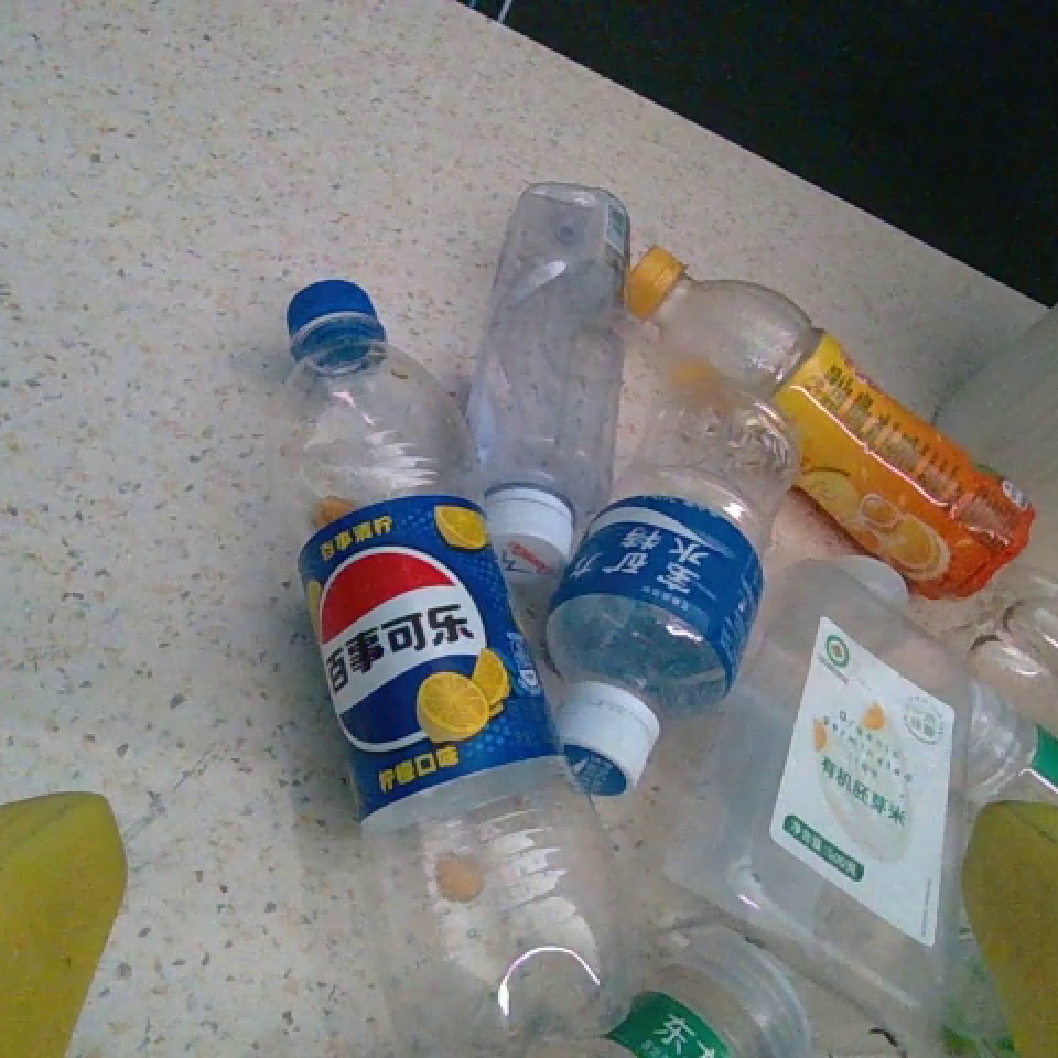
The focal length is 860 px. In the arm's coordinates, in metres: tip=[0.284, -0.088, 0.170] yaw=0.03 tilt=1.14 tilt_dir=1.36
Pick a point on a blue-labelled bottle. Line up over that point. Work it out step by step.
Blue-labelled bottle: pixel (492, 893)
Spot straight below the gripper: (249, 990)
Offset right in the image ≈ 0.042 m
Offset up in the image ≈ 0.018 m
Image right, in the arm's axes = (cos(yaw), sin(yaw)) = (cos(0.03), sin(0.03)) = (1.000, 0.030)
Image up, in the arm's axes = (-sin(yaw), cos(yaw)) = (-0.030, 1.000)
Move = offset right × image right + offset up × image up = 0.042 × (1.000, 0.030) + 0.018 × (-0.030, 1.000) = (0.041, 0.019) m
Target = tip + move = (0.284, -0.088) + (0.041, 0.019) = (0.325, -0.069) m
Distance to move = √(0.041² + 0.019²) = 0.045 m
Lined up before the move (within 0.02 m)? 0.045 ≥ 0.02, so no
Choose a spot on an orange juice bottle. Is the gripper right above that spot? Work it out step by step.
Orange juice bottle: pixel (884, 472)
Spot straight below the gripper: (249, 990)
Offset right in the image ≈ 0.213 m
Offset up in the image ≈ 0.200 m
Image right, in the arm's axes = (cos(yaw), sin(yaw)) = (cos(0.03), sin(0.03)) = (1.000, 0.030)
Image up, in the arm's axes = (-sin(yaw), cos(yaw)) = (-0.030, 1.000)
Move = offset right × image right + offset up × image up = 0.213 × (1.000, 0.030) + 0.200 × (-0.030, 1.000) = (0.207, 0.206) m
Target = tip + move = (0.284, -0.088) + (0.207, 0.206) = (0.491, 0.118) m
Distance to move = √(0.207² + 0.206²) = 0.292 m
Lined up (within 0.02 m)? 0.292 ≥ 0.02, so no
